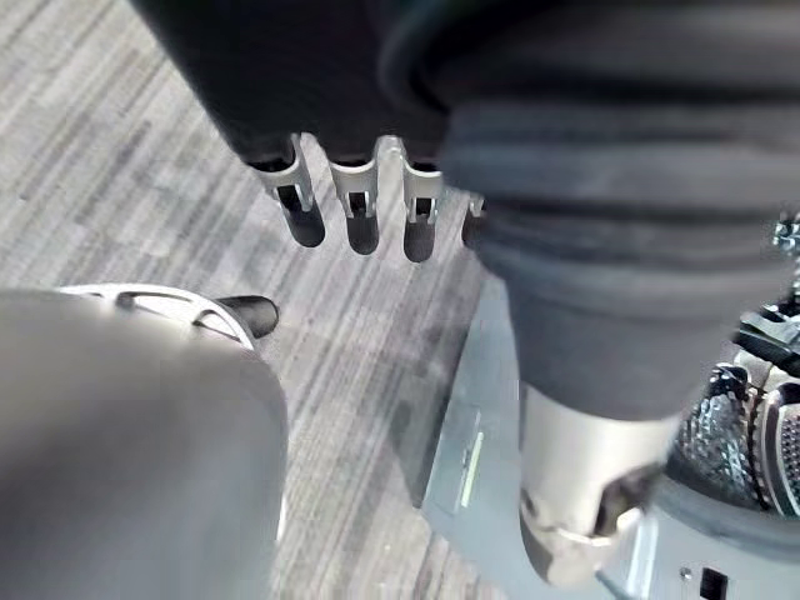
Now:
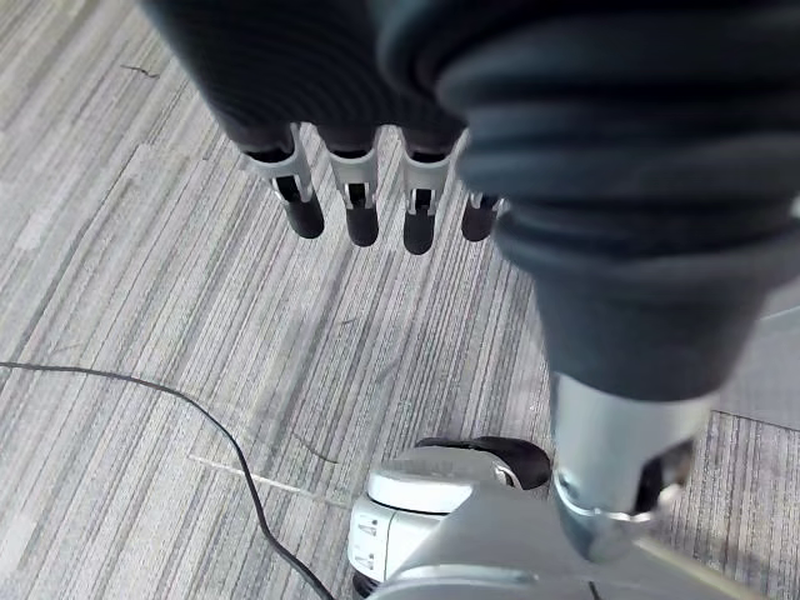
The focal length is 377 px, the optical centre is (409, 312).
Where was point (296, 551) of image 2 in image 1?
out of view
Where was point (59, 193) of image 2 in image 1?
out of view
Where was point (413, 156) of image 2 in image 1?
on the gripper
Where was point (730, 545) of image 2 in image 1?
out of view
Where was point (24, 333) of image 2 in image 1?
out of view
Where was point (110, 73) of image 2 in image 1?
out of view
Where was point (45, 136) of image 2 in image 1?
out of view
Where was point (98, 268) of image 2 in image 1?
out of view
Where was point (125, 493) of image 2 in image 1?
out of view
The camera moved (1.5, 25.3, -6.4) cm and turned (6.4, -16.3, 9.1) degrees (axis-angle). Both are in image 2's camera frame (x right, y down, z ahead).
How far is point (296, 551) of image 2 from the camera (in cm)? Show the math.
In image 1: out of view, so can't triangulate
Depth: about 51.5 cm
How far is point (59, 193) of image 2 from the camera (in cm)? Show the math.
In image 1: out of view, so can't triangulate
Depth: about 67.5 cm
